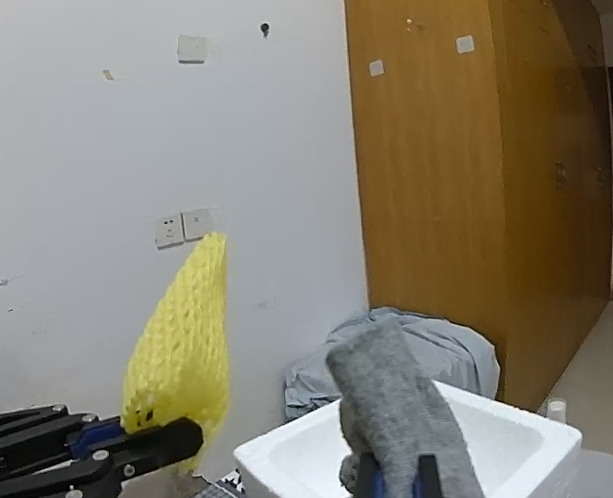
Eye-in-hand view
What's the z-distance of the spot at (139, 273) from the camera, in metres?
1.13 m

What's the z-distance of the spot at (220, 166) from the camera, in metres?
1.29 m

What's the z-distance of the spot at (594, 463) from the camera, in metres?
0.38 m

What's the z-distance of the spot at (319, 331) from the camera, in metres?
1.58 m

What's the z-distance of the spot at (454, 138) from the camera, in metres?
1.39 m

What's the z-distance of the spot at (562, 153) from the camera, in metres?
1.80 m

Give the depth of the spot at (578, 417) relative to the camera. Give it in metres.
1.61 m

